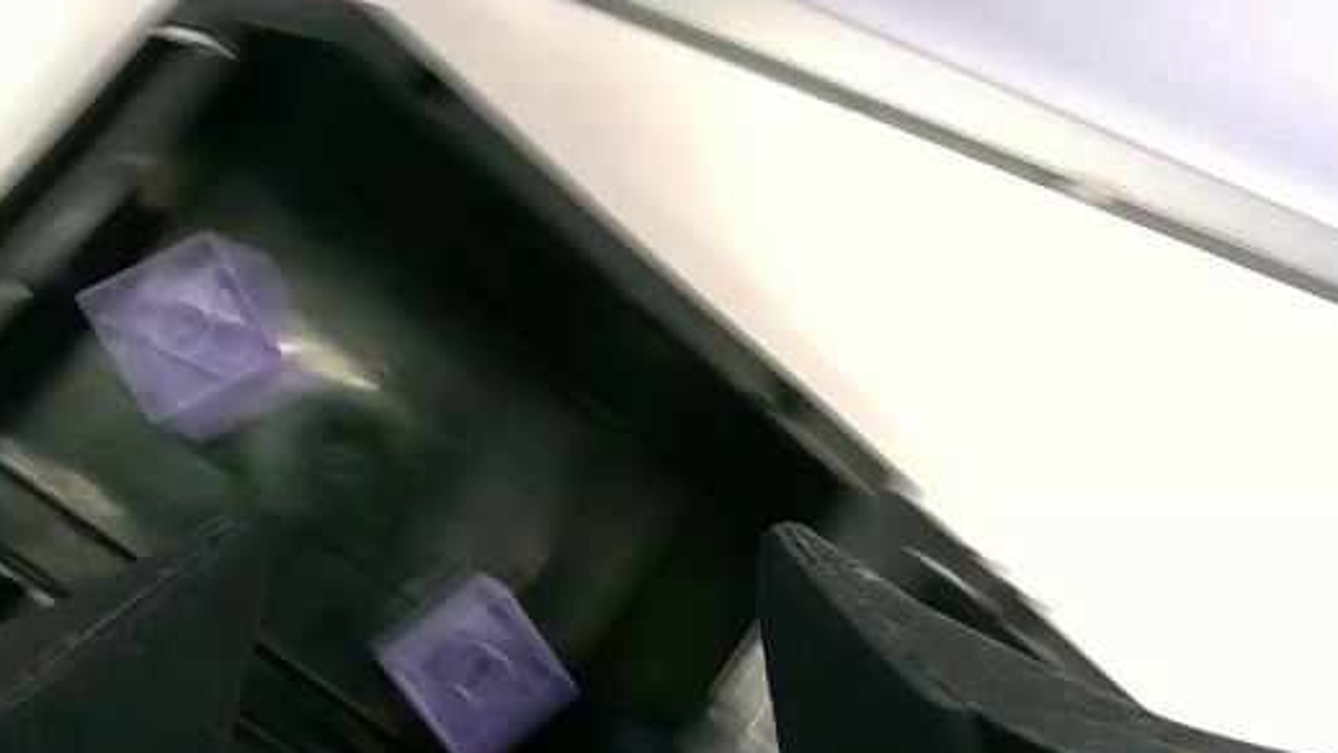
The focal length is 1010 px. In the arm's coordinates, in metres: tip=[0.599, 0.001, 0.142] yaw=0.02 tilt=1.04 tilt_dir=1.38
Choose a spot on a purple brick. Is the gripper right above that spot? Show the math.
Purple brick: pixel (473, 664)
Spot straight below the gripper: (372, 542)
Gap right in the picture ≈ 0.019 m
Gap up in the picture ≈ -0.027 m
Picture right, in the arm's axes = (cos(yaw), sin(yaw)) = (cos(0.02), sin(0.02)) = (1.000, 0.020)
Picture up, in the arm's axes = (-sin(yaw), cos(yaw)) = (-0.020, 1.000)
Move = gap right * picture right + gap up * picture up = 0.019 * (1.000, 0.020) + (-0.027) * (-0.020, 1.000) = (0.020, -0.027) m
New position = tip + move = (0.599, 0.001) + (0.020, -0.027) = (0.619, -0.026) m
Length of the move = sqrt(0.020^2 + (-0.027)^2) = 0.034 m
Lined up (within 0.02 m)? 0.034 >= 0.02, so no
